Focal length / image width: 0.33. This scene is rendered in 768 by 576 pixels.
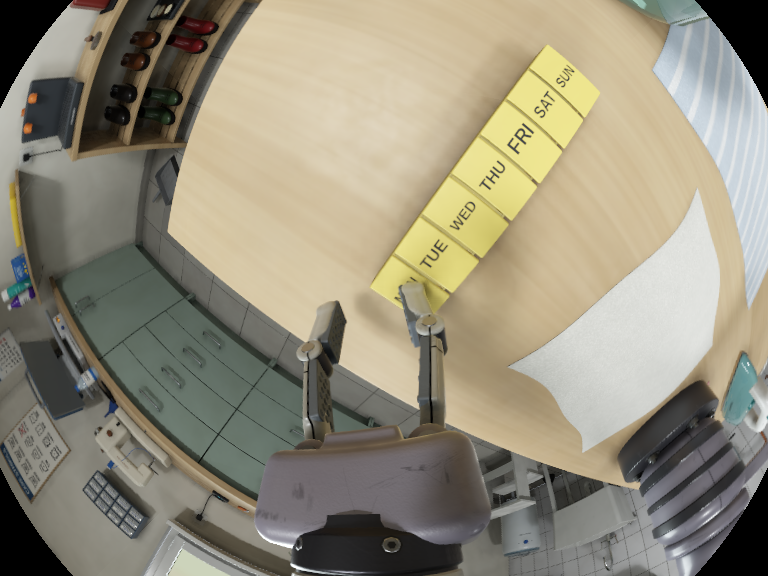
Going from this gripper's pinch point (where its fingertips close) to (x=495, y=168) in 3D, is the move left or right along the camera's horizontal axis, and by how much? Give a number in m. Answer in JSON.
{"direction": "right", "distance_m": 0.061}

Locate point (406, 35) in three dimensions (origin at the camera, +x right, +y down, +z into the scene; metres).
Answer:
(0.014, -0.152, 0.100)

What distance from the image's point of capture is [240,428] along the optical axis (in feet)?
3.27

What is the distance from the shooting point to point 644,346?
147mm

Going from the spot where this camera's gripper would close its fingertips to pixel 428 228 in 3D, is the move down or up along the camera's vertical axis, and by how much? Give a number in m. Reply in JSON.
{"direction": "up", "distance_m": 0.047}

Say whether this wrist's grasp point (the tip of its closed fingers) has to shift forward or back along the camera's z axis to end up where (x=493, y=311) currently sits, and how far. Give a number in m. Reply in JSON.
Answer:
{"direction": "forward", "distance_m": 0.035}

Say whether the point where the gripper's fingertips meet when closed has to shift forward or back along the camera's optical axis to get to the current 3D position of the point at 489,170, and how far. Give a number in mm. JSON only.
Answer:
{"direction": "back", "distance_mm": 19}

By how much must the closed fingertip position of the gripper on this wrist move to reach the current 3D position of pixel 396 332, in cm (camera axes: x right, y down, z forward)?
(1.5, 1.6, 5.5)

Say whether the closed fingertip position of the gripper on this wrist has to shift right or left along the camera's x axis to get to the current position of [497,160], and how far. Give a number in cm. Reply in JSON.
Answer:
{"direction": "right", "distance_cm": 6.2}

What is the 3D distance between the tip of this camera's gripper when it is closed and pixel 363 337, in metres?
0.07

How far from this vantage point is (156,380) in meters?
0.87

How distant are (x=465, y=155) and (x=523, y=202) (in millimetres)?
38

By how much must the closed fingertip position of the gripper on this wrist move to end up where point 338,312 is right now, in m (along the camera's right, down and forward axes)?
(-0.018, -0.003, 0.005)

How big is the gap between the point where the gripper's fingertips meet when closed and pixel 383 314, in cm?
5.1

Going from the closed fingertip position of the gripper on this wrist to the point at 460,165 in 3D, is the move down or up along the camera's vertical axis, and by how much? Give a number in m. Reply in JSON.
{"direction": "up", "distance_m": 0.076}

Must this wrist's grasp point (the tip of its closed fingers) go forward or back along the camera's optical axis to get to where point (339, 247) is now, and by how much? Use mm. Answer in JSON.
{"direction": "forward", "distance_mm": 36}

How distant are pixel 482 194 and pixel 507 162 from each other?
0.071ft

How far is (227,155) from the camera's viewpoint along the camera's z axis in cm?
14.9

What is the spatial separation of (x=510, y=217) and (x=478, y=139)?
4.3 cm

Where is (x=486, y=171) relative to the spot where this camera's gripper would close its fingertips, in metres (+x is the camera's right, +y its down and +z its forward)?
(0.057, -0.073, -0.019)
